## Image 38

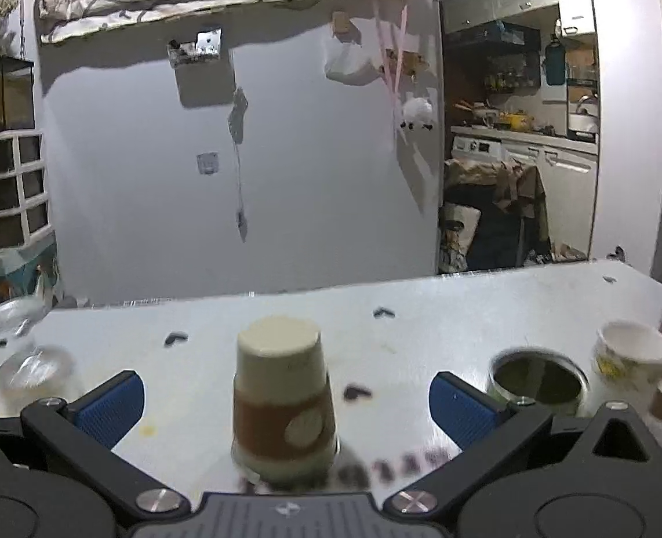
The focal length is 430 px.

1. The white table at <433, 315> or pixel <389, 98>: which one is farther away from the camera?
pixel <389, 98>
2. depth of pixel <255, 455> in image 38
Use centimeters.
27.6
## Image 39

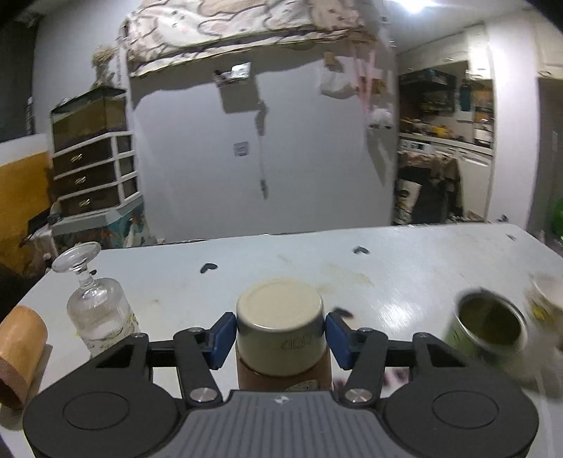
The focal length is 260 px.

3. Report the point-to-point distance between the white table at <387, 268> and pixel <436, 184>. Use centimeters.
103.5
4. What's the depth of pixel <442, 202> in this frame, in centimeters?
115.4
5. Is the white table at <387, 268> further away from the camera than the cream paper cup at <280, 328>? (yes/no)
Yes
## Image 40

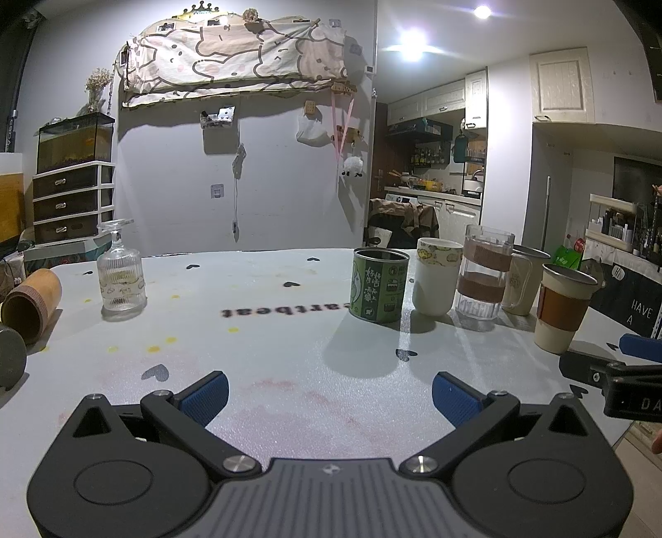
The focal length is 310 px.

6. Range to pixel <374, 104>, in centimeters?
116.7
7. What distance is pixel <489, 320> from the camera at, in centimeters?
40.8
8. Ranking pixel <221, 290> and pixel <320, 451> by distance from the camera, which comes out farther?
pixel <221, 290>
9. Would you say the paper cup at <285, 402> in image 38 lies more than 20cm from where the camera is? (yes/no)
Yes
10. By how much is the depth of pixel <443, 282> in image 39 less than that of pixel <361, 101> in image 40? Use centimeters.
81.6
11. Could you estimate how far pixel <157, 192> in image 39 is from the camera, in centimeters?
102.9
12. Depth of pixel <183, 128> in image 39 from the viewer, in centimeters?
91.3
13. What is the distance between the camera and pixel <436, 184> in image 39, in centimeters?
111.5
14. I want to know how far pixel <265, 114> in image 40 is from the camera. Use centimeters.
107.4
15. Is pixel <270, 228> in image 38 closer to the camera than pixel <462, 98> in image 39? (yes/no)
Yes
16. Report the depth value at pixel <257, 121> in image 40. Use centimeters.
107.8
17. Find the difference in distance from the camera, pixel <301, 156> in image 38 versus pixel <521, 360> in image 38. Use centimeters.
83.9
